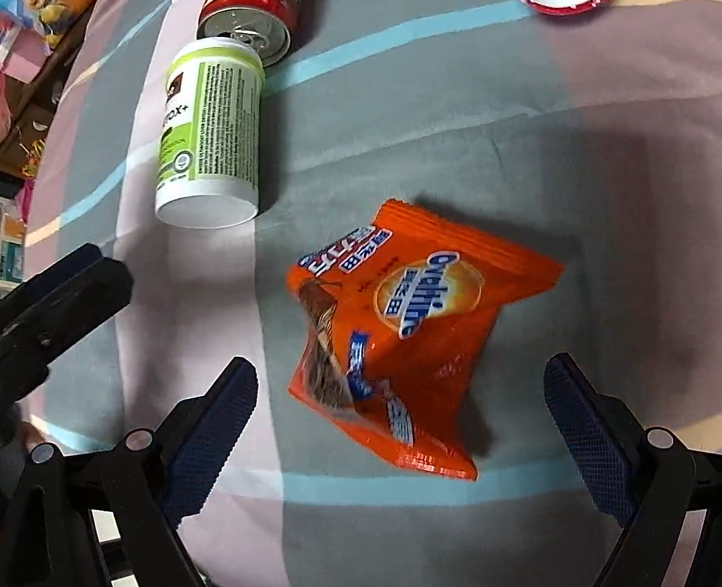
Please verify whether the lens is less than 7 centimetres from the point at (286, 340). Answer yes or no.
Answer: no
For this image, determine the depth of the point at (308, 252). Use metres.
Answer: 0.167 metres
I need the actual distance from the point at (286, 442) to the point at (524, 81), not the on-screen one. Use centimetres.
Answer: 19.1 centimetres
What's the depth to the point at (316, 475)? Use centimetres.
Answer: 15.7 centimetres
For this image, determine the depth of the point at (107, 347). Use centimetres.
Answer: 23.3 centimetres
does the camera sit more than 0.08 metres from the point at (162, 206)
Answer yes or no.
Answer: yes
